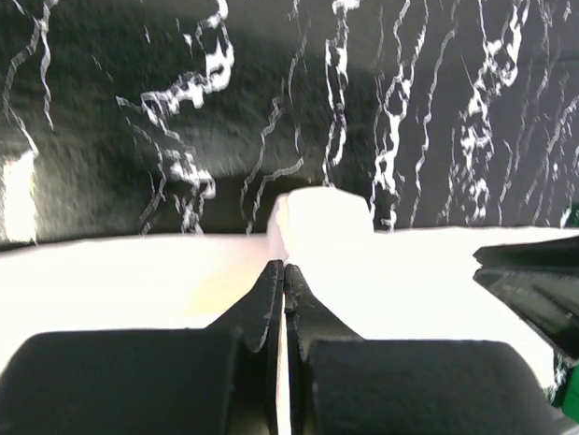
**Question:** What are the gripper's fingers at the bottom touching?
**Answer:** a pale cloth

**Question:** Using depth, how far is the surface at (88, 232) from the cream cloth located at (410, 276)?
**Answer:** 27.6 centimeters

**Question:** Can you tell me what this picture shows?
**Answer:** A black gripper is at a whitish piece of fabric spread on a dark, white-veined surface, with another black pointed tool at the right edge.

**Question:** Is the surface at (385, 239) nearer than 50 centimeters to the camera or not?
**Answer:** yes

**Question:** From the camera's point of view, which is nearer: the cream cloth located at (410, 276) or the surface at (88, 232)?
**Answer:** the surface at (88, 232)

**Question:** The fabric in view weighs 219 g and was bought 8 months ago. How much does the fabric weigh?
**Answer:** The fabric weighs 219 g.

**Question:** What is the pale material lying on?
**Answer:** a black surface with white veins

